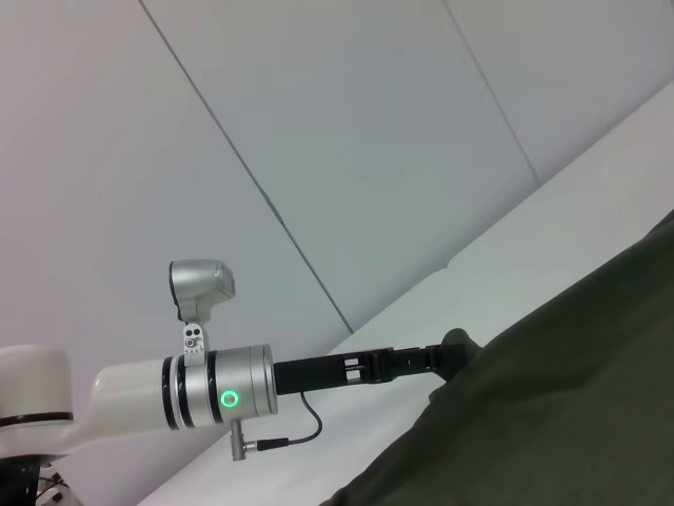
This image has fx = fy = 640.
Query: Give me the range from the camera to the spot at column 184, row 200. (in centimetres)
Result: 81.7
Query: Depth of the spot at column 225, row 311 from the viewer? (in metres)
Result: 0.841
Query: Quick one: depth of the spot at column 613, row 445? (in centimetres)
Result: 39.3
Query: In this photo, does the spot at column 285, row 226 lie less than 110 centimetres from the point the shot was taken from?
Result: yes
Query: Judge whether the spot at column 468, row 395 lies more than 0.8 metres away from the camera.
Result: no
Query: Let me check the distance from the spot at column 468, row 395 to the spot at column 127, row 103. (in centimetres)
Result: 54.4
